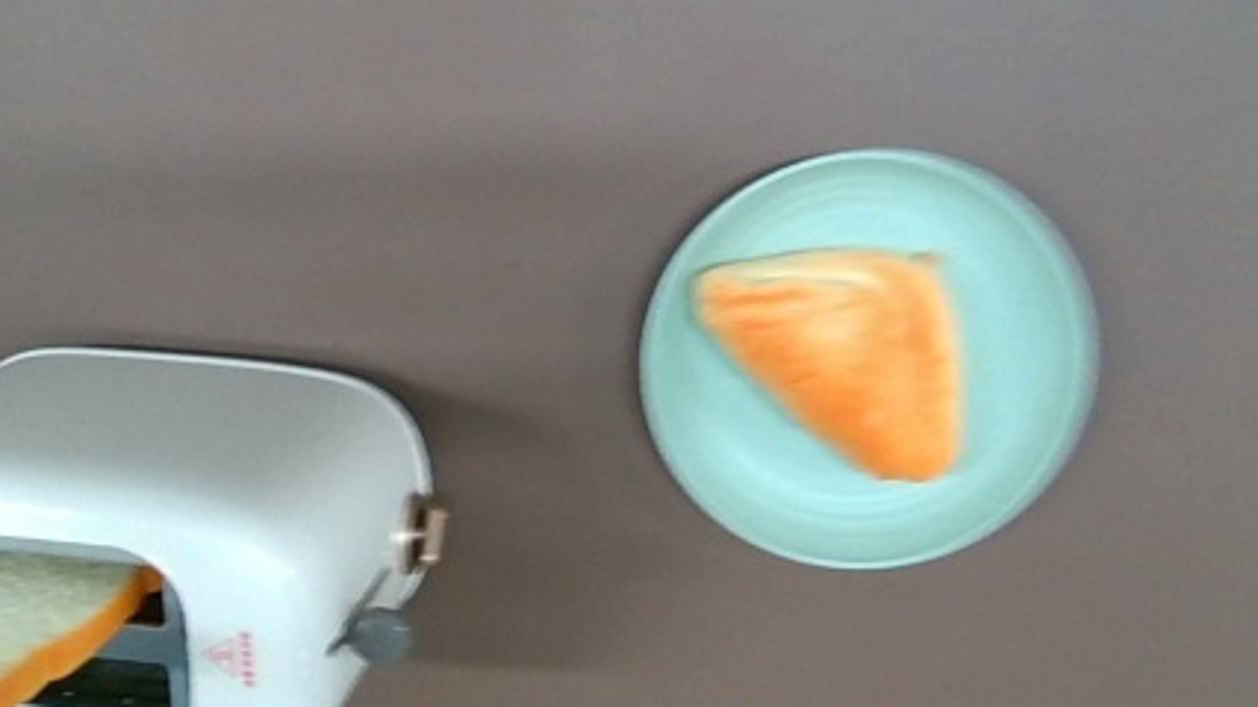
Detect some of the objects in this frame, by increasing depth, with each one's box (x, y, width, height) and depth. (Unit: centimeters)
- bread slice: [692, 247, 271, 233], 50.2 cm
- light blue plate: [639, 150, 460, 419], 51.7 cm

